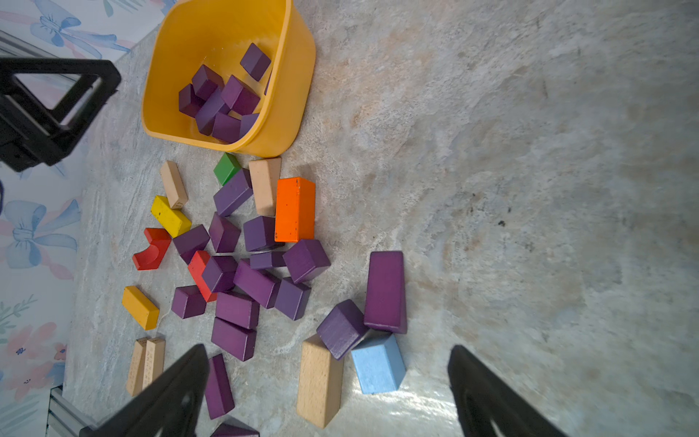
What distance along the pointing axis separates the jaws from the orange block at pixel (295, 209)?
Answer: about 16.7cm
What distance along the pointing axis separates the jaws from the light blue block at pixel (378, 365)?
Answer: about 6.7cm
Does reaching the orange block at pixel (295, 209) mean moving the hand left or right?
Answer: left
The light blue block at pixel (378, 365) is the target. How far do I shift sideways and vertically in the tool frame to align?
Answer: 3.5cm to the right, 10.2cm down
